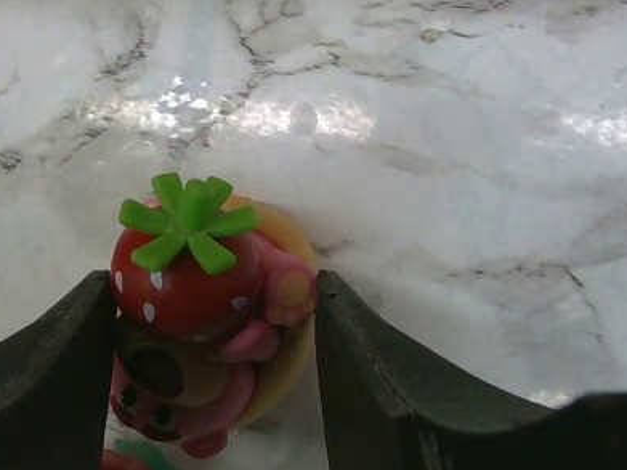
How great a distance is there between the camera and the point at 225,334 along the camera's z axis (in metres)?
0.130

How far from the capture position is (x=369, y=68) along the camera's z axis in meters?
0.162

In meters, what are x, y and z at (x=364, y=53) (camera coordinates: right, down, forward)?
(0.013, -0.047, 0.162)

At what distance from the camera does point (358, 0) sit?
162mm

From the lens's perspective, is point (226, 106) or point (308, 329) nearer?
point (308, 329)

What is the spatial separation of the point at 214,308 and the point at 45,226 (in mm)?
85

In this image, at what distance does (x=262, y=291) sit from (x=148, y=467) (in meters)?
0.064

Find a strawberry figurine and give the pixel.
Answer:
[199, 276]

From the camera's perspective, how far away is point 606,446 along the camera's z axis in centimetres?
3.7

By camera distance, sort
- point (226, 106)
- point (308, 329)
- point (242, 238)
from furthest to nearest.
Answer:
point (226, 106) > point (308, 329) > point (242, 238)

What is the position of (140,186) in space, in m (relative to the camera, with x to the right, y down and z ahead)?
(-0.049, -0.014, 0.174)

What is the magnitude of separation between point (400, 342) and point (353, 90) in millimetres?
82

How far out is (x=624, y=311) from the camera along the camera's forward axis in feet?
0.510

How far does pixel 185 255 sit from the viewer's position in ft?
0.395

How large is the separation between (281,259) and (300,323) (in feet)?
0.051

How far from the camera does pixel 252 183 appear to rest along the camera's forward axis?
0.555 feet

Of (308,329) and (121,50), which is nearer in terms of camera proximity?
(308,329)

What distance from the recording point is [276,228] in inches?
5.95
